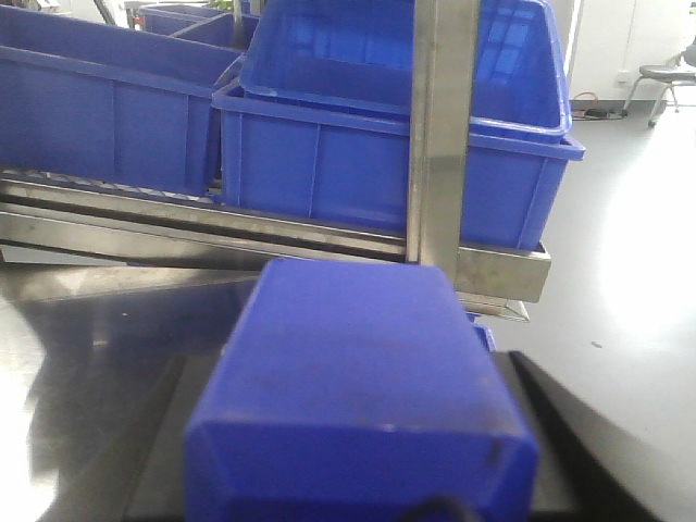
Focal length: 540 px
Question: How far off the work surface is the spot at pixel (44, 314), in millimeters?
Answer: 0 mm

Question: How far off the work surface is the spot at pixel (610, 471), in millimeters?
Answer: 254 mm

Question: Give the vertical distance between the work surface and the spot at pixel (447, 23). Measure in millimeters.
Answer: 293 mm

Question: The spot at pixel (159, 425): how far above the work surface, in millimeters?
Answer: 248 mm

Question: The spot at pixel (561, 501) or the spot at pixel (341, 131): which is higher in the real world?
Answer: The spot at pixel (561, 501)

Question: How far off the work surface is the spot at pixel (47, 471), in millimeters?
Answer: 0 mm

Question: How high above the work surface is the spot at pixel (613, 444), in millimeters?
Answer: 252 mm

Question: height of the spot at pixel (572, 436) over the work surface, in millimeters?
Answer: 251 mm

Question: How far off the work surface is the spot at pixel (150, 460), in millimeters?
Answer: 248 mm

